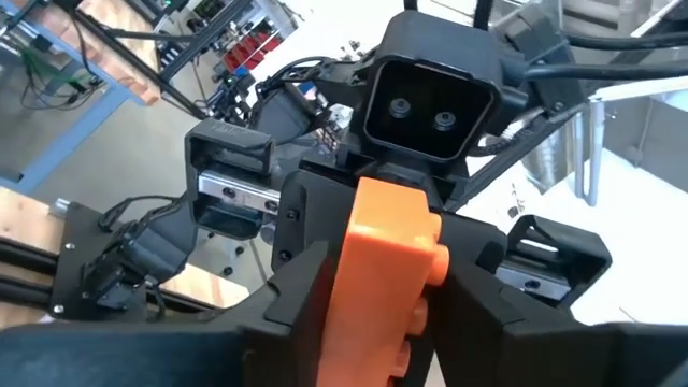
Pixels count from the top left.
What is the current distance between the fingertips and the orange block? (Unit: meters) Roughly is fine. 0.03
